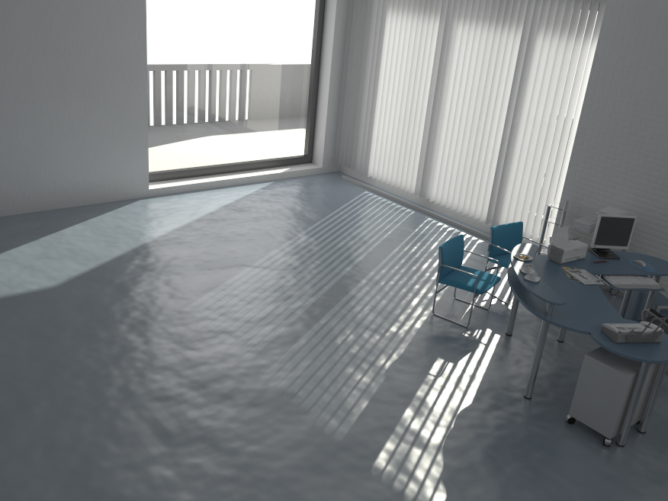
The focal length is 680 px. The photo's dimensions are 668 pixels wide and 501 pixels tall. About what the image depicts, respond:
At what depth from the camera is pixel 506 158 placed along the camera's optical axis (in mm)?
8475

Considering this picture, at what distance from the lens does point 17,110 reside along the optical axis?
7.70 metres

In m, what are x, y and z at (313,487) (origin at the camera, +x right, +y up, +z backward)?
(-0.13, -1.50, -4.25)

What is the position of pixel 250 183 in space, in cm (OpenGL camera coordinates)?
(-125, 100, -1012)

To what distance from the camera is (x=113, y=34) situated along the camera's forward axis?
26.6 feet

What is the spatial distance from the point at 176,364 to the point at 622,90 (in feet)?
17.4

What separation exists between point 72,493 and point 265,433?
1.30 meters

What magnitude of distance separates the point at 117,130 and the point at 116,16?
1363 millimetres

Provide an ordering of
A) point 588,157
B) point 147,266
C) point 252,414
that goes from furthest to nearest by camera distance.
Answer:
1. point 588,157
2. point 147,266
3. point 252,414

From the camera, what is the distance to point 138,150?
8815mm

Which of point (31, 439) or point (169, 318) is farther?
point (169, 318)

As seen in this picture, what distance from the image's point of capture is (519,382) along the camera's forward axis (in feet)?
18.5

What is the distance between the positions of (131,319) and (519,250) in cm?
350

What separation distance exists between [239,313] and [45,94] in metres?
3.75

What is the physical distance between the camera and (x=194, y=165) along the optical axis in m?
9.80

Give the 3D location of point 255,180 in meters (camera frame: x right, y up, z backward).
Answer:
(-1.19, 1.05, -10.18)

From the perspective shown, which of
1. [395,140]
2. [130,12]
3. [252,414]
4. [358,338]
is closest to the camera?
[252,414]

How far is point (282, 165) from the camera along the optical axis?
10.8 metres

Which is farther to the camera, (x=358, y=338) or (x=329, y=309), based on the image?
(x=329, y=309)

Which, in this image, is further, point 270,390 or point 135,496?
point 270,390

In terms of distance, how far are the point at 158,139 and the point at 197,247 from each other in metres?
2.38

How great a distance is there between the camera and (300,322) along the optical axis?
6241 mm

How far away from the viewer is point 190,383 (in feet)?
17.0
